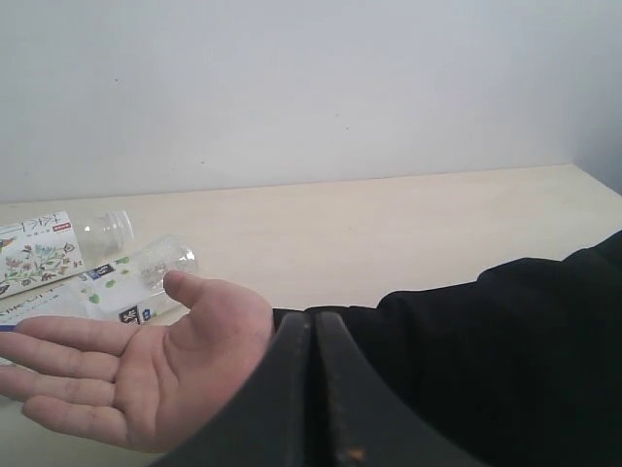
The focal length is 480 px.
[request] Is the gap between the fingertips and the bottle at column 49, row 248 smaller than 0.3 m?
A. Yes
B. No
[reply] B. No
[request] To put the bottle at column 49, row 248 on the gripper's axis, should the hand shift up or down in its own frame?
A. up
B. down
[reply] B. down
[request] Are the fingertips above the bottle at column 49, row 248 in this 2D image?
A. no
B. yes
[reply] A. no
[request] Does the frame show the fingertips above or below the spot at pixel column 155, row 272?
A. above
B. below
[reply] B. below
